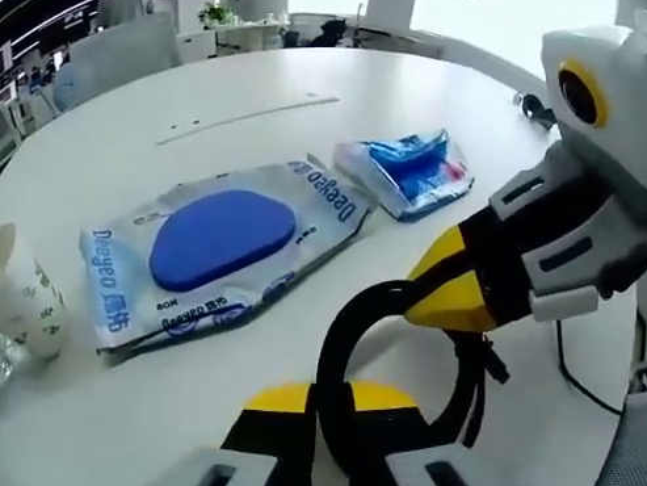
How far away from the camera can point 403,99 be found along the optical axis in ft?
1.572

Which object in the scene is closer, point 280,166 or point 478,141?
point 280,166

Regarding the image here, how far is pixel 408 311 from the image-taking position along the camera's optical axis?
5.40 inches

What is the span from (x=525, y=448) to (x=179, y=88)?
742 millimetres

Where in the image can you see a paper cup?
(5, 290)

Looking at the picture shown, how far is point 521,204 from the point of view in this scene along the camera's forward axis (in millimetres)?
111

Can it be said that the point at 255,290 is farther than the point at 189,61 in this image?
No

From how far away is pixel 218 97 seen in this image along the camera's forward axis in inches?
16.35

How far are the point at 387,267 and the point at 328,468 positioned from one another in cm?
13.8

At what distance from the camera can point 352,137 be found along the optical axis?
1.078 feet

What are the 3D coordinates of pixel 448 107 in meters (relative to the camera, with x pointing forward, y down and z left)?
(0.503, -0.296, -0.265)

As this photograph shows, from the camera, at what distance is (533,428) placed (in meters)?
0.114

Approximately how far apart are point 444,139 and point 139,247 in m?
0.312

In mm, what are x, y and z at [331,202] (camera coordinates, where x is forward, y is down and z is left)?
(216, -31, -6)

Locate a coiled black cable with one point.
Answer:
(340, 335)

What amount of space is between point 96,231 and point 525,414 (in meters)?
0.339

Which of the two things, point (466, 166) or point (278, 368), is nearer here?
point (278, 368)

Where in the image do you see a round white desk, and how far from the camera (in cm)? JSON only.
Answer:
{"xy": [268, 87], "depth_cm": 45.6}

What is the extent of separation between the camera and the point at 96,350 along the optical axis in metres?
0.117

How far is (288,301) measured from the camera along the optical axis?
0.558 feet

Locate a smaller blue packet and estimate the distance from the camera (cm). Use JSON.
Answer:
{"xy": [406, 172], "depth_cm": 25.0}
